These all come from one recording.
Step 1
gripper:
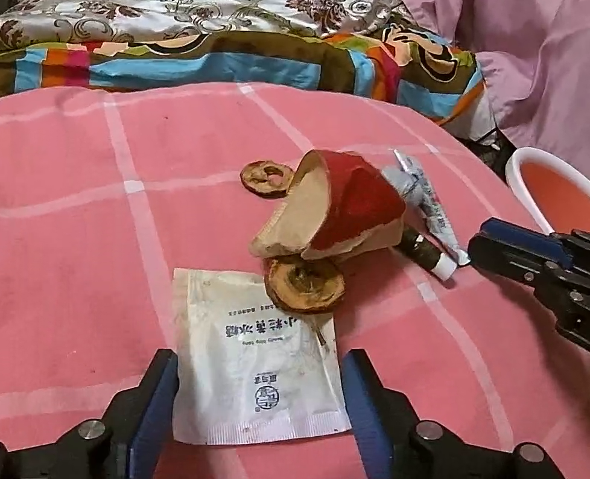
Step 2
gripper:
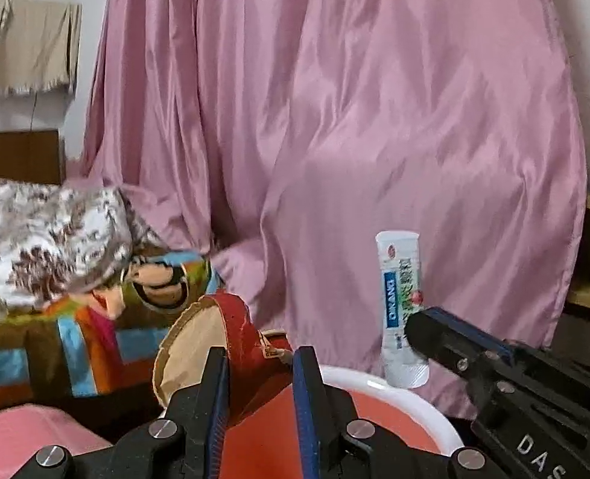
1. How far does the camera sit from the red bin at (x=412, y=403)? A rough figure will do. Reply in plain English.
36 centimeters.
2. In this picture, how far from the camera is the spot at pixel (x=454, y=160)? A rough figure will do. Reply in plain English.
Looks like 51 centimeters.
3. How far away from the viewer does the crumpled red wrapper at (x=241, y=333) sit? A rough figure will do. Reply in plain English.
I'd say 12 centimeters.
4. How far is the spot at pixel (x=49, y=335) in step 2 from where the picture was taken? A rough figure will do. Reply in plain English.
I'd say 52 centimeters.
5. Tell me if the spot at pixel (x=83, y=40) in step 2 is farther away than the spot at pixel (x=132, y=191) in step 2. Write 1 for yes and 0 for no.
1
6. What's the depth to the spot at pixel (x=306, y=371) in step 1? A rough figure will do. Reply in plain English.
12 centimeters from the camera.
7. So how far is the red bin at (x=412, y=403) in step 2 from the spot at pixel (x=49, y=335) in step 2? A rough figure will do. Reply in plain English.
Estimated: 58 centimeters.
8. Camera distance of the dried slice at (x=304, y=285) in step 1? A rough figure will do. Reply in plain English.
I'd estimate 13 centimeters.
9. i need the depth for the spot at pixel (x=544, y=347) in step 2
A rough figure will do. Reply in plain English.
That's 43 centimeters.
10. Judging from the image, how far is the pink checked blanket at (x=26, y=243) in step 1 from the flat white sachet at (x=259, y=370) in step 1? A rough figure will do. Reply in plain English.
roughly 12 centimeters
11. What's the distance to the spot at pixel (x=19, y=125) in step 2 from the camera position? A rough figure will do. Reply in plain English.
About 196 centimeters from the camera.
